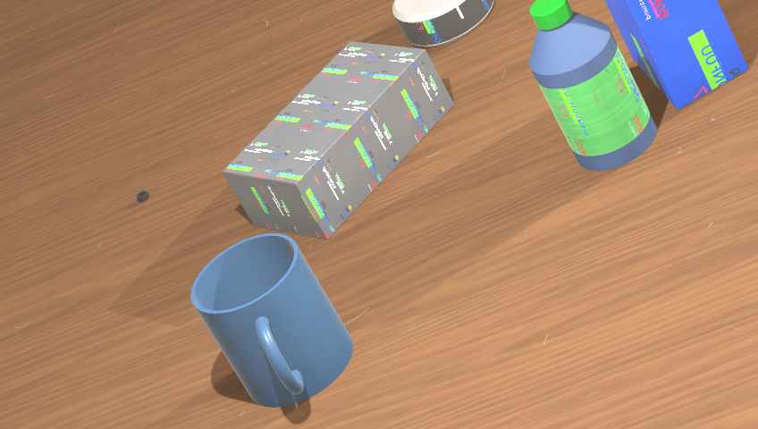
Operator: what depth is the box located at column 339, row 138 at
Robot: 2.23 m
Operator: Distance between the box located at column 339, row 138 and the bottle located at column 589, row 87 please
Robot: 0.24 m
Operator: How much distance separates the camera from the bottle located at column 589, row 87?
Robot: 2.09 m
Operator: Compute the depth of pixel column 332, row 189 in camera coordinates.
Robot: 2.23 m
